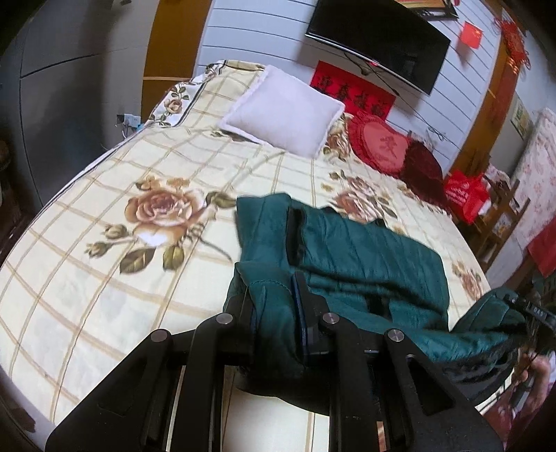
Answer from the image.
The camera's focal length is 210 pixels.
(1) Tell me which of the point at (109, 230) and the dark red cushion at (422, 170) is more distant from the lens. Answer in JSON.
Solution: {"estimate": "dark red cushion at (422, 170)"}
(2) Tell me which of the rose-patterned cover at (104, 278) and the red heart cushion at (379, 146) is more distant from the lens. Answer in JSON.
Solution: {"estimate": "red heart cushion"}
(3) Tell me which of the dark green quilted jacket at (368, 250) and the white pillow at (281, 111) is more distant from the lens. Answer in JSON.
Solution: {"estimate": "white pillow"}
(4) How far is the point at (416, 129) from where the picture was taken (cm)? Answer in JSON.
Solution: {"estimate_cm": 102.6}
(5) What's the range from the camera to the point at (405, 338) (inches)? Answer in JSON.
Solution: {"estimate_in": 2.5}
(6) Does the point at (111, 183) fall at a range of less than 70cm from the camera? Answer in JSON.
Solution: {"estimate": true}
